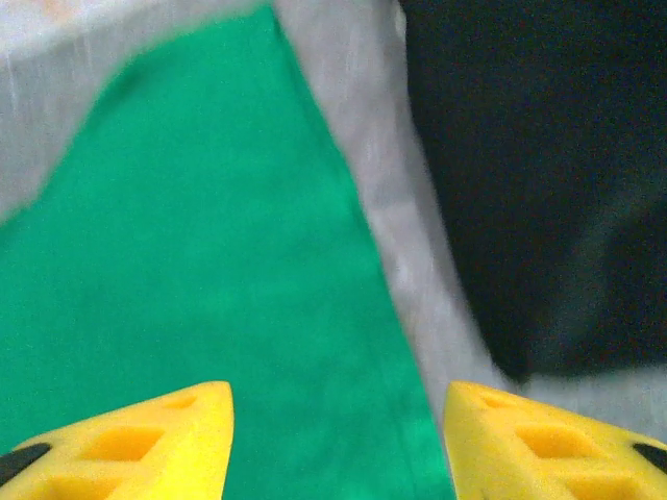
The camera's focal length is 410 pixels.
Moving straight along its axis, the tool tip reaches the level of the green fabric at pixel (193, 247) after 5.3 inches.
Aligning the TCP with the green fabric requires a shift to the left.
